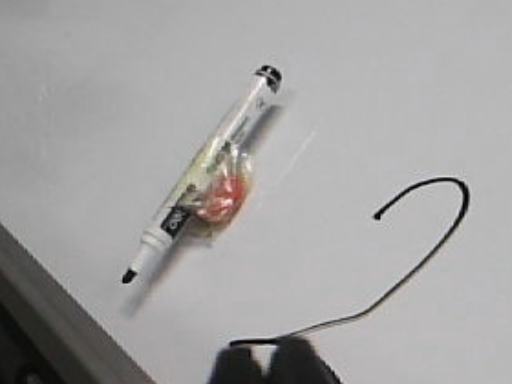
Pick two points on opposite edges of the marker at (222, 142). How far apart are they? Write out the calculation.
Physical span: about 13.7 cm
Edge pixels: (126, 282), (275, 67)
Apparent span = sqrt((275 - 126)^2 + (282 - 67)^2) = 262 px
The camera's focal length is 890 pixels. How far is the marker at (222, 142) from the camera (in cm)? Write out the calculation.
Distance from the camera = focal length * physical span / apparent span = 890 * 13.7 / 262 = 46.5 cm
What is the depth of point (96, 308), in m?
0.476
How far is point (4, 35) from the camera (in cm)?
79.8
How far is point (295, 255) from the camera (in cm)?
41.9
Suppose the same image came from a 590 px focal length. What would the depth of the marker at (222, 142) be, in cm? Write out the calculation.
Distance from the camera = focal length * physical span / apparent span = 590 * 13.7 / 262 = 30.9 cm
